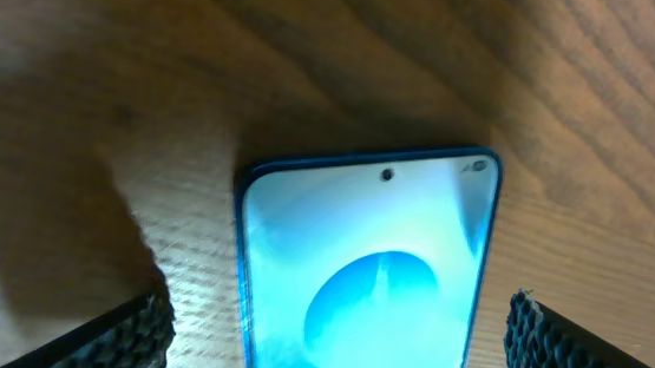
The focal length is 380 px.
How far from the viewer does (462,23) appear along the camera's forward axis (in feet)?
0.32

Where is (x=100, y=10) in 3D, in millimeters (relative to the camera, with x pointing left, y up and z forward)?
(43, 33, 73)

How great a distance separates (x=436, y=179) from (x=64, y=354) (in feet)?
0.29

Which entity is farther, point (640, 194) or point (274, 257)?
point (640, 194)

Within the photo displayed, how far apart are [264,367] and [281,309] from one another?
0.76 inches

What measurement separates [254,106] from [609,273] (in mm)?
170

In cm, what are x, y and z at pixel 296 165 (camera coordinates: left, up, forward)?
(0.7, 0.4, 9.3)

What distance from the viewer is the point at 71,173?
81mm

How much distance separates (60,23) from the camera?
0.236 ft

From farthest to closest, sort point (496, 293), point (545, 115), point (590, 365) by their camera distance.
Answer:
1. point (496, 293)
2. point (545, 115)
3. point (590, 365)

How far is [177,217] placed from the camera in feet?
0.30

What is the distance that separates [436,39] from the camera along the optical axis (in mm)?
98

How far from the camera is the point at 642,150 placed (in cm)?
14.2

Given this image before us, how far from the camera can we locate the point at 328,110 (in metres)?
0.10

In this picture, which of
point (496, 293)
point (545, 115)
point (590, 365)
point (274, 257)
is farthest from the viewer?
point (496, 293)

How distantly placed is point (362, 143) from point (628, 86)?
10.1 centimetres

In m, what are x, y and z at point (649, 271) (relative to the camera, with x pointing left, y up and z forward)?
(-0.154, -0.042, 0.175)

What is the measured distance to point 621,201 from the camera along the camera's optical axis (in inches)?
5.84

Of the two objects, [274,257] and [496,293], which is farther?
[496,293]

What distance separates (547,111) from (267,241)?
9.6cm

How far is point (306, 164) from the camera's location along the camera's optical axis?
9.4 centimetres

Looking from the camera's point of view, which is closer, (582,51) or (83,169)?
(83,169)

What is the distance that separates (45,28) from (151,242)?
4.8 centimetres
